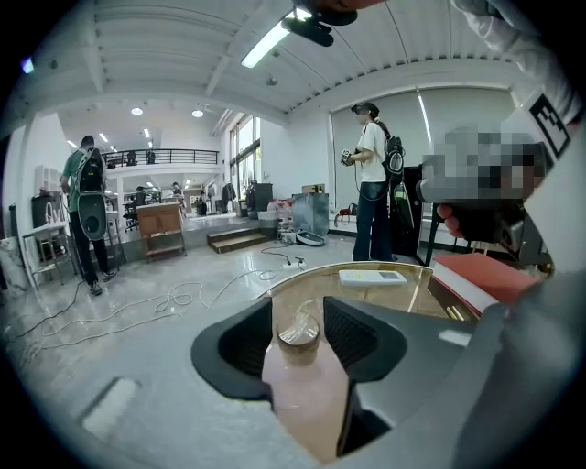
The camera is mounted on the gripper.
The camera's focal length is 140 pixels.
[INFO] pixel 211,299 or pixel 304,147 in front: pixel 211,299
[INFO] camera depth of pixel 334,216 (m): 2.58
[INFO] pixel 304,147 distance from pixel 211,299 (m): 3.10
[INFO] pixel 347,177 depth (m): 2.41
[INFO] distance from camera to pixel 264,107 (m): 2.33
[INFO] pixel 318,199 z distance from camera (m): 2.29
[INFO] depth at pixel 234,110 (m): 2.06
[INFO] true distance pixel 318,199 to pixel 264,107 (m): 2.36
